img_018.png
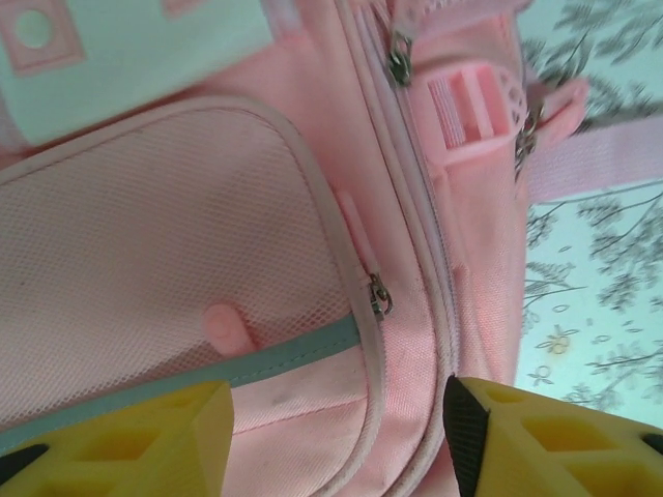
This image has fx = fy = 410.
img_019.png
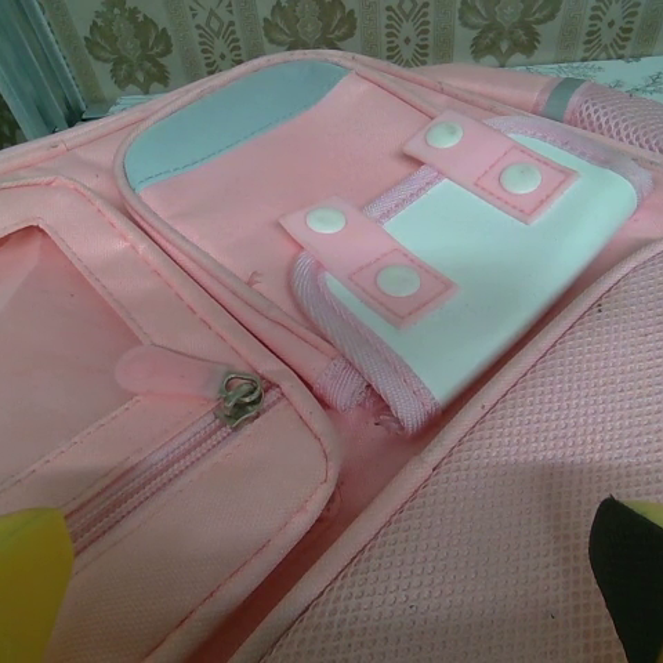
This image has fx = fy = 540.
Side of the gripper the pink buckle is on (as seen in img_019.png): right
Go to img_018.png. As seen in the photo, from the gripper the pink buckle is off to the right.
